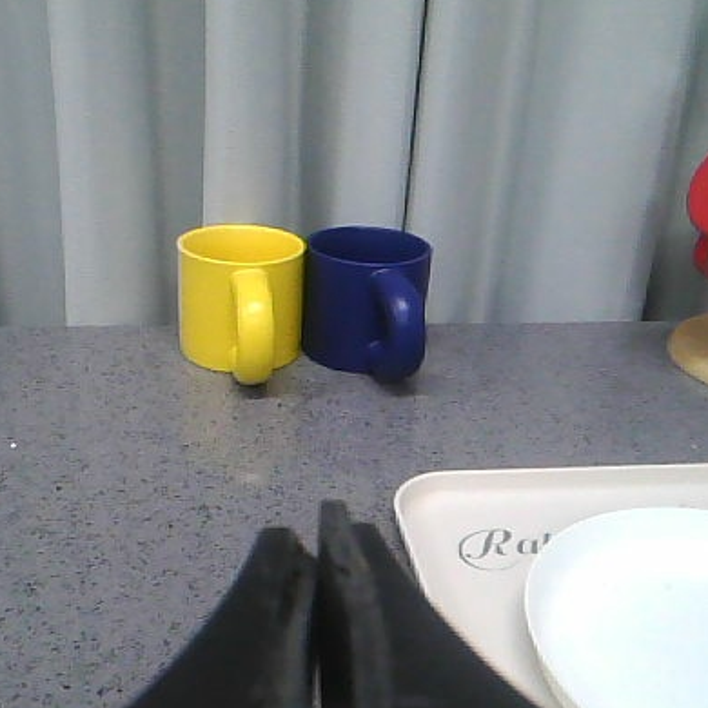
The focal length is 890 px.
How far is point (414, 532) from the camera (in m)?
0.45
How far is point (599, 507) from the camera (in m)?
0.48
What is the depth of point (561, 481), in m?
0.49
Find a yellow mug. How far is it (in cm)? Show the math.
Pixel: (242, 269)
Endpoints: (180, 304), (300, 304)
Size in the image = 300 - 180 = 120 px
Actual size: about 8.2 cm
Distance from the camera = focal length * actual size / size in the image = 890 * 8.2 / 120 = 60.8 cm
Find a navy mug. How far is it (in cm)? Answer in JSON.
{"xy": [367, 273], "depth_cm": 58.0}
